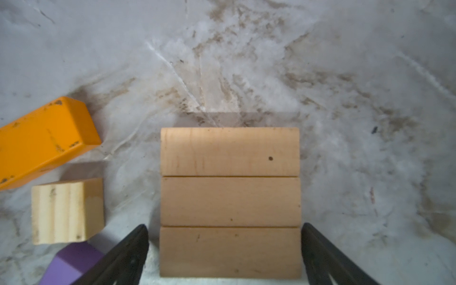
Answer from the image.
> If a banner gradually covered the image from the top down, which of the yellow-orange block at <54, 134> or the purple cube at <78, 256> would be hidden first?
the yellow-orange block
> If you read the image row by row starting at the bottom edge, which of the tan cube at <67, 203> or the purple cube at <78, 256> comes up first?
the purple cube
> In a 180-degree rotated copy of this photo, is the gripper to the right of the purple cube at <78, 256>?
no
